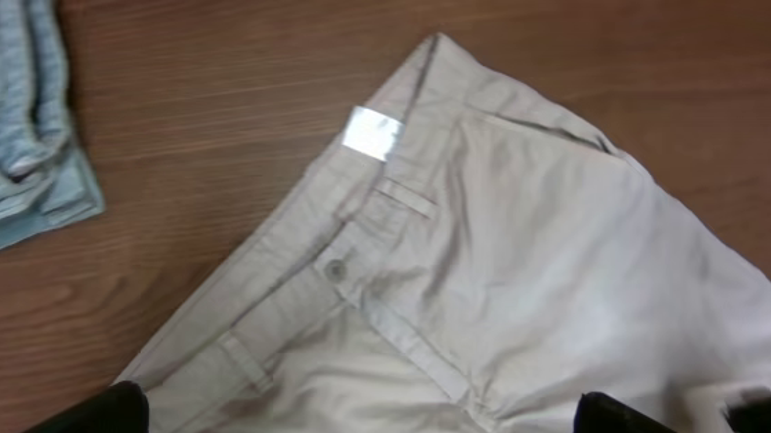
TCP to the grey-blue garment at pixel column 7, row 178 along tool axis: 20.4 cm
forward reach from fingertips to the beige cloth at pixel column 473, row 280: 27.7 cm
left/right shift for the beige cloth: right 9.8 cm
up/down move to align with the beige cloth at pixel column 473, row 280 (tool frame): down 12.8 cm
